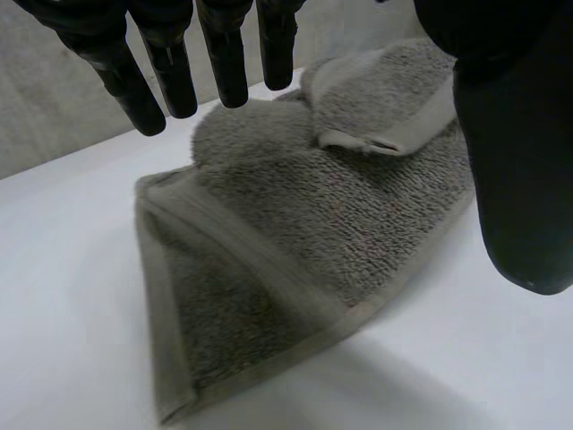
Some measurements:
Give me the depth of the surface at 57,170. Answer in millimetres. Depth: 557 mm.
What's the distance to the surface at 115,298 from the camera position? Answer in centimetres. Its depth is about 29.2 cm.
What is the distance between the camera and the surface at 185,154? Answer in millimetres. Maybe 521 mm.
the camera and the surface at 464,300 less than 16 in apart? yes
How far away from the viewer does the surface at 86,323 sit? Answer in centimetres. Somewhere near 27.1 cm.
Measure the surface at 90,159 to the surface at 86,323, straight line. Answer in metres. My estimate is 0.387 m.
